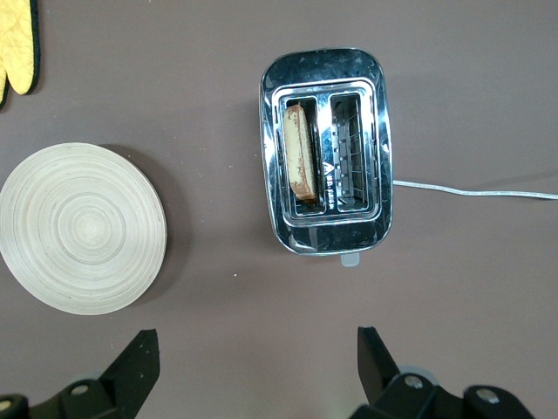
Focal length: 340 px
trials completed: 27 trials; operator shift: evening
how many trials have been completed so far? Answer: 27 trials have been completed.
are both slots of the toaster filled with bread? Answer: no, only the left slot has bread in it.
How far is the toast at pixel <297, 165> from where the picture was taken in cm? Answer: about 39.9cm
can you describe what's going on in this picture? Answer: a shiny two-slot toaster sits on a plain greyish-brown surface with a slice of bread in its left slot. to its left is a round, cream-coloured plate or mat with a ringed pattern, and part of a yellow item with dark edging shows in the top left corner. two black gripper fingers reach in from the bottom.
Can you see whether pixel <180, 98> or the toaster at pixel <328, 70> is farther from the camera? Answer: pixel <180, 98>
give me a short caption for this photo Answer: a robot gripper above a chrome toaster holding a slice of bread, next to a round cream-coloured disc.
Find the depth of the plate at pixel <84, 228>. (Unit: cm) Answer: about 60.8cm
